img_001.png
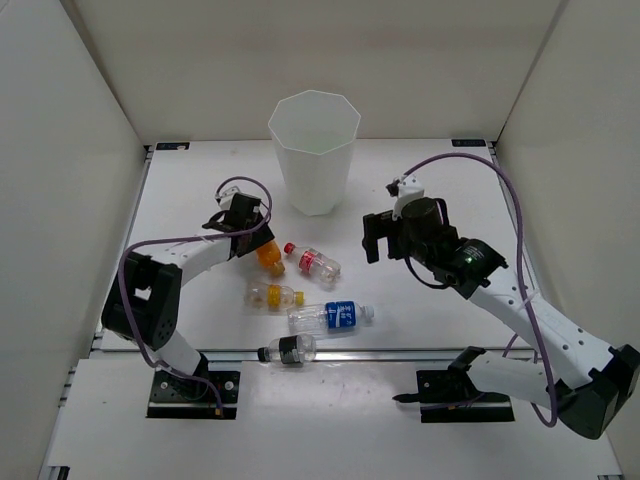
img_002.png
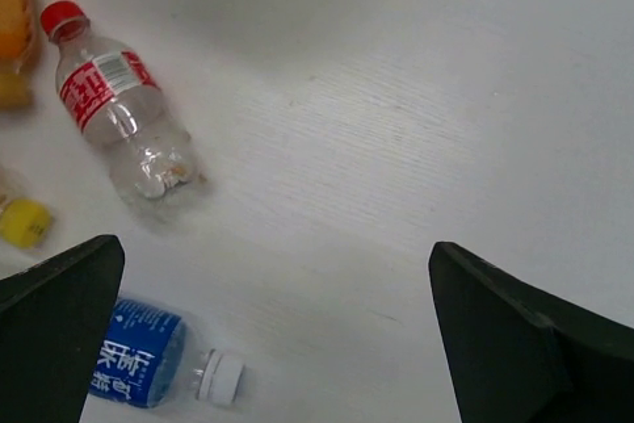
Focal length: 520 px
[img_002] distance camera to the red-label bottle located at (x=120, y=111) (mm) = 330
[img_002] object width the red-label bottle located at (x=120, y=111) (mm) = 59
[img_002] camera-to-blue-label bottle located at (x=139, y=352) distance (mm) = 305
